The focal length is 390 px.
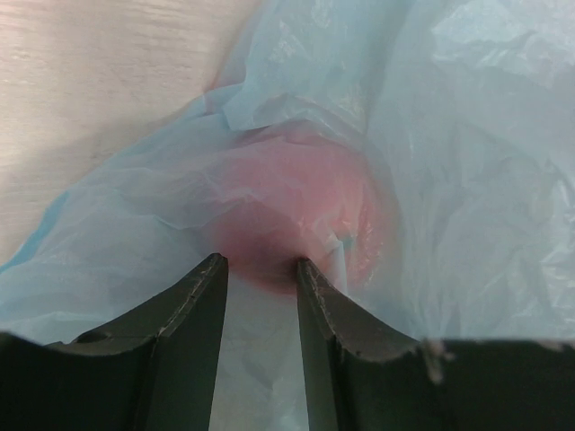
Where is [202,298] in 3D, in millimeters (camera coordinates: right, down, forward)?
(-22, 22, 102)

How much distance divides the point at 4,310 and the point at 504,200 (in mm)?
254

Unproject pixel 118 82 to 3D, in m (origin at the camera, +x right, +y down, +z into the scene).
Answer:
(-0.070, -0.055, 0.158)

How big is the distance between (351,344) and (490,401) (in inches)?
1.59

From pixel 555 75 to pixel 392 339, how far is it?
8.05 inches

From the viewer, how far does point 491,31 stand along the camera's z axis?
191 millimetres

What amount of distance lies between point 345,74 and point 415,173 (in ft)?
0.207

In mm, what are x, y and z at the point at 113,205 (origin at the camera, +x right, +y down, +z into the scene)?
(-67, -4, 146)

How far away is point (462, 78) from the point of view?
0.194 meters

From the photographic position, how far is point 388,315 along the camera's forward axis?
0.706ft

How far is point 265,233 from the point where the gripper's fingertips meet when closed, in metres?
0.014

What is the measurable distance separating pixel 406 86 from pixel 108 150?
5.63 inches

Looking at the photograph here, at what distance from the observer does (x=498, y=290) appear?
0.768 feet

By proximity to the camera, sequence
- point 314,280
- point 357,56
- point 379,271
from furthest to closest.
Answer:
point 379,271 → point 357,56 → point 314,280

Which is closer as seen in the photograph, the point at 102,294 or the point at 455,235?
the point at 102,294

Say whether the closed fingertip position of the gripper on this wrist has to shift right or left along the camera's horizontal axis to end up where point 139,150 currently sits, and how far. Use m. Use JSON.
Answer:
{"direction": "left", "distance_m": 0.049}

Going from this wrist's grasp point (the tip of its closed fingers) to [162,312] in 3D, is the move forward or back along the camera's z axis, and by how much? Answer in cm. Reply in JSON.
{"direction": "back", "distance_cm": 6.1}

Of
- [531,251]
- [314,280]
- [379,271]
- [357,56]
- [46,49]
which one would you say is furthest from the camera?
[531,251]

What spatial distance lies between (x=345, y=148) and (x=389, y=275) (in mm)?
77

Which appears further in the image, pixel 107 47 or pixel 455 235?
pixel 455 235

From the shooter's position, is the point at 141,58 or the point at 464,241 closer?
the point at 141,58

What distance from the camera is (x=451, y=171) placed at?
8.14 inches

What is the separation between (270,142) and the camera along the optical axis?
0.519 feet

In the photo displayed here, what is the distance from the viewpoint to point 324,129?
172 mm

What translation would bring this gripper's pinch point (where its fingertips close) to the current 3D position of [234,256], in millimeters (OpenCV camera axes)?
(-11, -2, 9)

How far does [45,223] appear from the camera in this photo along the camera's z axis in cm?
16.3

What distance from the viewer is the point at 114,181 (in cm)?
14.9
